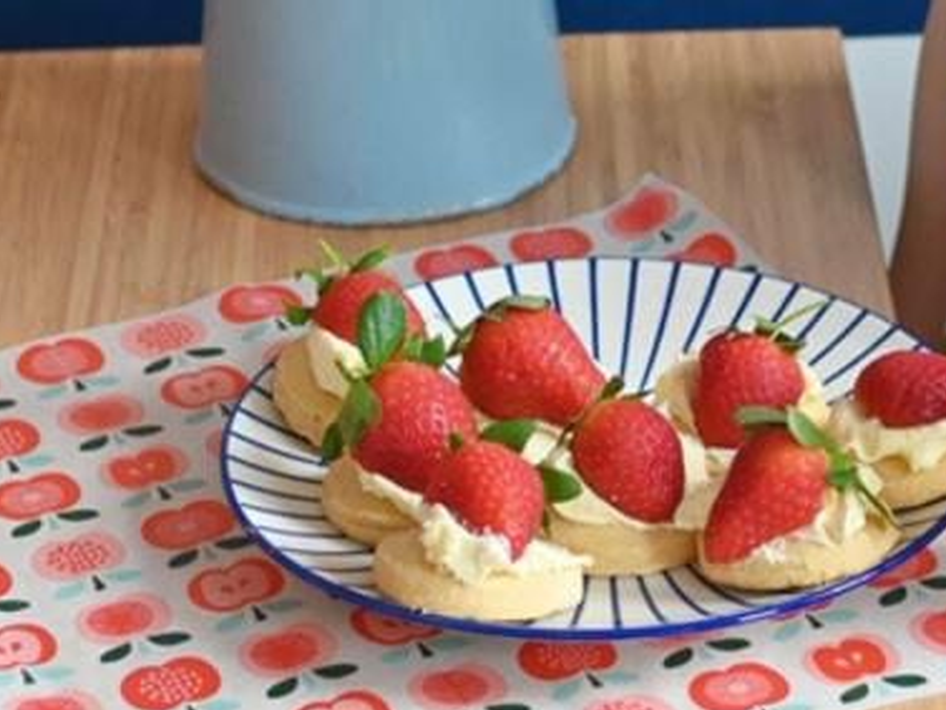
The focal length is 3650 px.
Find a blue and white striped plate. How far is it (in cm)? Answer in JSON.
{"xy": [625, 343], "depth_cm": 115.0}
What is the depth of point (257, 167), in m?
1.26
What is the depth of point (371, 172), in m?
1.25
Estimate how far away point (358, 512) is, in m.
1.02
